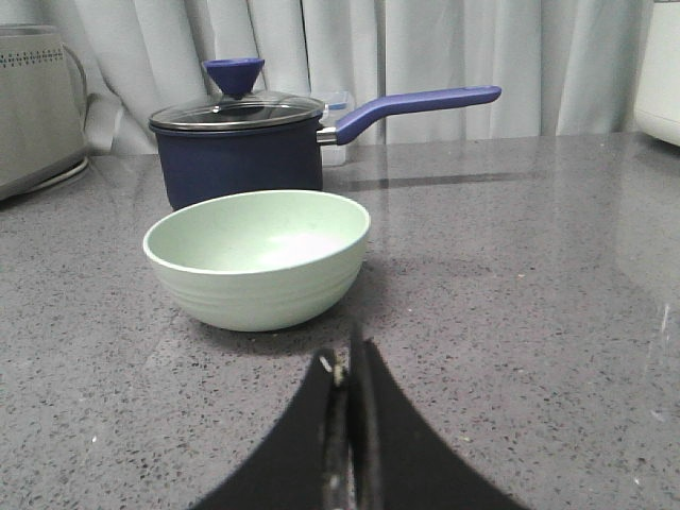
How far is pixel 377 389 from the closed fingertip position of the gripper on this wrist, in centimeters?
2.6

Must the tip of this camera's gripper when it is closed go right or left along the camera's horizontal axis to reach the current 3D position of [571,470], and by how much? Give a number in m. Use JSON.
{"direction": "right", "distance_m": 0.088}

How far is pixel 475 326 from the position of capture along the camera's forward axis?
0.301 m

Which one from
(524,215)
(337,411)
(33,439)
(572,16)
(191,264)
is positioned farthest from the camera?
(572,16)

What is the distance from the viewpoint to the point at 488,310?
31.7cm

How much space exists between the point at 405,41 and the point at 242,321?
0.525 m

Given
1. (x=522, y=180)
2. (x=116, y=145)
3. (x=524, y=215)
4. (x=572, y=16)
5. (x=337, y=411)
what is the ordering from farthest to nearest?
(x=116, y=145)
(x=572, y=16)
(x=522, y=180)
(x=524, y=215)
(x=337, y=411)

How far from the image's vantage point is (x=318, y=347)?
29.3 centimetres

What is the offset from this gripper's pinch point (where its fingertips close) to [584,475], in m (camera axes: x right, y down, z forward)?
(0.092, 0.057, 0.086)

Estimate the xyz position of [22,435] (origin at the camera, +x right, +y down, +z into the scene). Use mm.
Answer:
(-144, 88, 242)

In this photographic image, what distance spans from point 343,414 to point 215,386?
0.192 m

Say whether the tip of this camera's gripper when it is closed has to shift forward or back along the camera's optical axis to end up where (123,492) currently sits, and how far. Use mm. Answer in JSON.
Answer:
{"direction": "forward", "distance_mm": 93}

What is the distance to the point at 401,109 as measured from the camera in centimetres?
49.6

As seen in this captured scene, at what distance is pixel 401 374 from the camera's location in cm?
26.6

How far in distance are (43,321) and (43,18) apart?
57.2 centimetres

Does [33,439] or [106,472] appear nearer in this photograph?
[106,472]

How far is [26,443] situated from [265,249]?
0.187 metres

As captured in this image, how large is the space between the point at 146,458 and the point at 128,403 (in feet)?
0.138

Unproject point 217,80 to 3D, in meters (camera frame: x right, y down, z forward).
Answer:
(-0.111, -0.151, 0.490)

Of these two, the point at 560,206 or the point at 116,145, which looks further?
the point at 116,145

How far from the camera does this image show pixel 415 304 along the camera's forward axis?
33.0cm

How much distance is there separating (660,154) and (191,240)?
54.6 centimetres

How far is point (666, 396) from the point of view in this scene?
0.786 feet

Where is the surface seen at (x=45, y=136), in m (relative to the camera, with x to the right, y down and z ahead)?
(-0.343, -0.125, 0.622)

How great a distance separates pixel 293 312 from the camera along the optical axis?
10.98 inches

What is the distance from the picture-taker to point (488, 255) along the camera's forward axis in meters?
0.389
